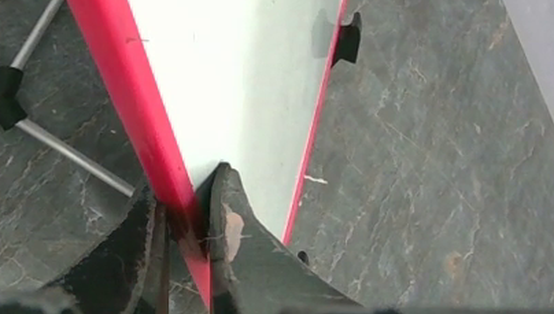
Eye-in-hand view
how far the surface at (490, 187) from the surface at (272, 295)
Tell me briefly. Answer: Straight line: 45.3 centimeters.
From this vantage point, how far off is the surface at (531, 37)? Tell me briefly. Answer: Maybe 61.8 centimeters.
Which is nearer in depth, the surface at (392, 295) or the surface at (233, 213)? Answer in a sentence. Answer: Pretty sure it's the surface at (233, 213).
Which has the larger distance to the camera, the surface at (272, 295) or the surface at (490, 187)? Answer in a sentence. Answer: I think the surface at (490, 187).
